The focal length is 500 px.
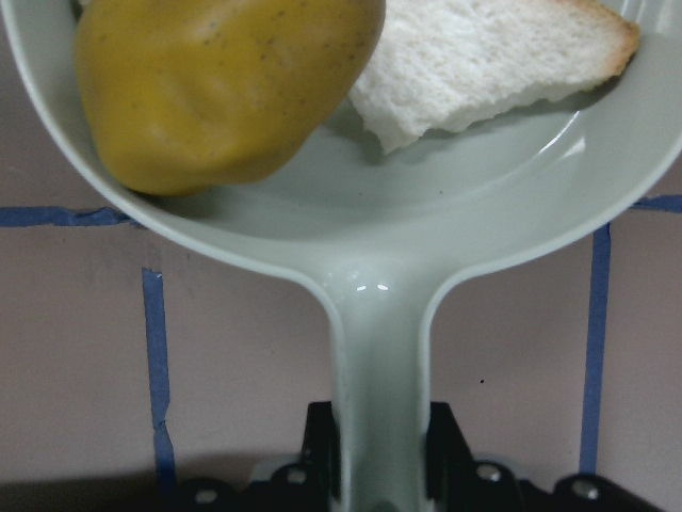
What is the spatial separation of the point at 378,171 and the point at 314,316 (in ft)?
0.316

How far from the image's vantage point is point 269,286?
0.854ft

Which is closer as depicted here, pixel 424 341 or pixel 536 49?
pixel 424 341

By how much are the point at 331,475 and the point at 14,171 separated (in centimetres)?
22.1

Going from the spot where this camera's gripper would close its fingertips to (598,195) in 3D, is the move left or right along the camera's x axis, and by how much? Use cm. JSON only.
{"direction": "right", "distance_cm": 6.9}

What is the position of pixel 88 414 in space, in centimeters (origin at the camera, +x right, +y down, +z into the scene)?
(-13.6, 8.5, 26.5)

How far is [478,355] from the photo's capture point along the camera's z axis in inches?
10.65

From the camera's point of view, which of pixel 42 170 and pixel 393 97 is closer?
pixel 393 97

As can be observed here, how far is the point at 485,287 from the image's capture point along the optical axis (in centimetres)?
26.6

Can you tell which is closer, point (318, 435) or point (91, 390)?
point (318, 435)

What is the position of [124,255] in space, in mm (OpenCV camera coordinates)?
(-113, 0, 255)

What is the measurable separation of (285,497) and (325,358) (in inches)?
6.32

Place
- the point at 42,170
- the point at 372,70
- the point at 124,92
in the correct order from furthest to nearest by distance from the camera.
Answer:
the point at 42,170, the point at 372,70, the point at 124,92

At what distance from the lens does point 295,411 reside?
0.884ft

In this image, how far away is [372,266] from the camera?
15.8 centimetres

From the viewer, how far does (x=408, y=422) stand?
0.477 feet

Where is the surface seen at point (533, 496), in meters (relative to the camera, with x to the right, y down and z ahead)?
(0.043, 0.054, 0.112)

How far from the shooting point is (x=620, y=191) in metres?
0.150

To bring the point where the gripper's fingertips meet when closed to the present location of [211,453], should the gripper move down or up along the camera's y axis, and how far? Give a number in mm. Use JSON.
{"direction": "down", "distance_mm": 50}

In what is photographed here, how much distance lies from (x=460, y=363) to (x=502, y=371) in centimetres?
2.4

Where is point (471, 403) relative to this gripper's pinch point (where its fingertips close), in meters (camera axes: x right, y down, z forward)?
(0.059, 0.024, 0.114)

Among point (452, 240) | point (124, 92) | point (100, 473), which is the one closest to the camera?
point (124, 92)

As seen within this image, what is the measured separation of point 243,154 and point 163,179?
0.98 inches

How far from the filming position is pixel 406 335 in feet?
0.484

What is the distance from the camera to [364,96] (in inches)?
7.63

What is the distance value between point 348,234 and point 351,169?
0.109ft

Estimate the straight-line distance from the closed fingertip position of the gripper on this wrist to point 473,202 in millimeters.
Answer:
94
